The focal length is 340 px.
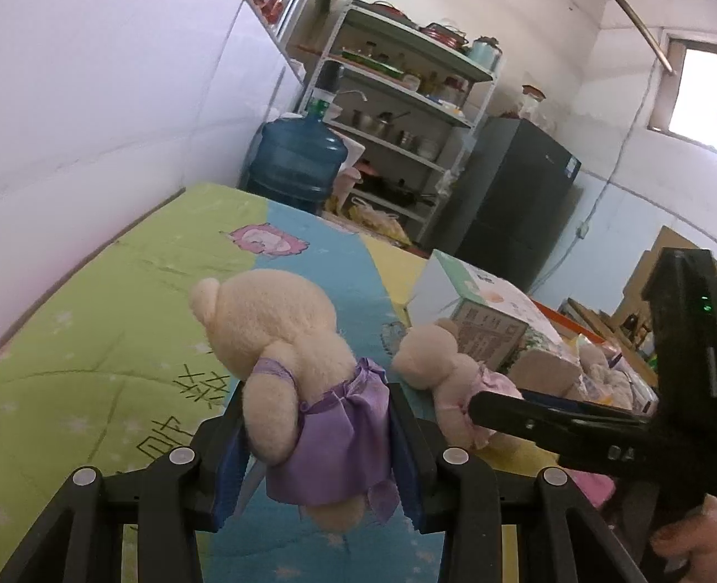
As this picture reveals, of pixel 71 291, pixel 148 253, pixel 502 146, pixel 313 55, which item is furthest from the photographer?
pixel 502 146

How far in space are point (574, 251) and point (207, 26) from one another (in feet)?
7.722

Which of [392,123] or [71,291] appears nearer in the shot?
[71,291]

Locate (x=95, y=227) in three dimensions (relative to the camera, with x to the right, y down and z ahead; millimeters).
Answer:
(-206, -54, 209)

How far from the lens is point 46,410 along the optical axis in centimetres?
9.5

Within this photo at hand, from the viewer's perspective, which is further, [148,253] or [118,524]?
[148,253]

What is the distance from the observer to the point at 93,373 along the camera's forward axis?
12.5 centimetres

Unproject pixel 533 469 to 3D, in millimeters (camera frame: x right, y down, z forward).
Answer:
(130, 125, 199)

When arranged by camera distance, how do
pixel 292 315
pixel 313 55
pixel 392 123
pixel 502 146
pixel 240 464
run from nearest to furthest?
pixel 240 464, pixel 292 315, pixel 313 55, pixel 502 146, pixel 392 123

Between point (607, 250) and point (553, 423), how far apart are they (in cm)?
215.9

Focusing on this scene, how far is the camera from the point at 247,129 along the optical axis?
2.326ft

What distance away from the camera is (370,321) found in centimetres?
27.7

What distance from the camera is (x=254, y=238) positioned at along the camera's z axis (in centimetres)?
32.4

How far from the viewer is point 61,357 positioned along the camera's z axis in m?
0.120

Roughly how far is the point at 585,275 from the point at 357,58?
188.4cm

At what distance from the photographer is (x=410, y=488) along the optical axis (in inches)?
3.01

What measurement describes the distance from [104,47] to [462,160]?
7.934 ft

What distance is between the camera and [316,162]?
938 millimetres

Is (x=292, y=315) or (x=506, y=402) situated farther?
(x=506, y=402)

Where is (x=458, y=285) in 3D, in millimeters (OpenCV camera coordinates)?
(72, -4, 240)

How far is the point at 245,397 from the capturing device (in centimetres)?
9.4

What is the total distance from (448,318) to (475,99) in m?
2.245

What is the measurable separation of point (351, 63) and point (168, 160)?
175.1cm
